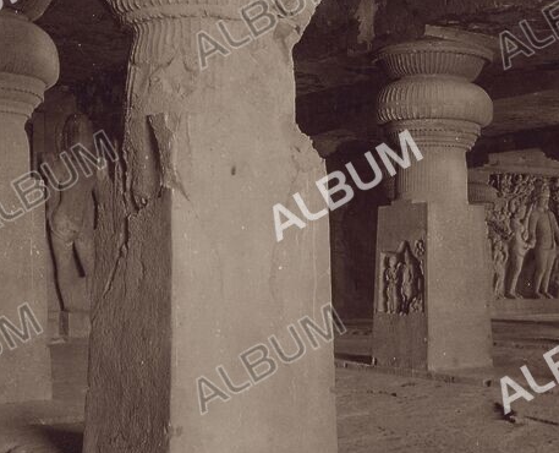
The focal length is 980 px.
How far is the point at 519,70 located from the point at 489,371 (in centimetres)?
356

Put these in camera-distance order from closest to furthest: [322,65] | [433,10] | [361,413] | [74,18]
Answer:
[361,413], [433,10], [74,18], [322,65]

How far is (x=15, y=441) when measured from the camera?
4.22m

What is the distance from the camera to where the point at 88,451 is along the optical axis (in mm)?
3510

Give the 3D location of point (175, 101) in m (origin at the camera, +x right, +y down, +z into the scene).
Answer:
(-0.34, -0.41, 3.23)

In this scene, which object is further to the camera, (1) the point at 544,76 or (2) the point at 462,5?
(1) the point at 544,76

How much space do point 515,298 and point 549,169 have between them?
2.18 metres

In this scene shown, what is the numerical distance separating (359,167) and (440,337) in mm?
7121

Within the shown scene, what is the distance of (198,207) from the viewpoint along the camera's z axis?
3162 millimetres

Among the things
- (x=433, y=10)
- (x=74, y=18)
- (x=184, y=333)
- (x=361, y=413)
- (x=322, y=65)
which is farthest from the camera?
(x=322, y=65)

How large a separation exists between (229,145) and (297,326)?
65cm

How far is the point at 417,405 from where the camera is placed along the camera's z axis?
213 inches

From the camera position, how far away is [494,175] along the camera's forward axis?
15341mm

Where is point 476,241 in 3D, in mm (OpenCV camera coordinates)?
(1394, 108, 6847)

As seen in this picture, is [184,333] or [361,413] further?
[361,413]

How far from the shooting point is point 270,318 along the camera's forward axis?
3280 millimetres

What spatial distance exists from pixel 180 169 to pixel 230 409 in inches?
30.9

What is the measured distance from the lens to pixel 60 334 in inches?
421

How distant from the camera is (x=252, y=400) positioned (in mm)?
3226

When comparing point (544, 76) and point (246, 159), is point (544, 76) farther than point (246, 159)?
Yes

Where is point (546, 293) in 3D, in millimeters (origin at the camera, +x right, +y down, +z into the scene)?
(4341, 1086, 15711)

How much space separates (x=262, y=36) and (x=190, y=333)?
3.40 feet

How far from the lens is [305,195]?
337 cm
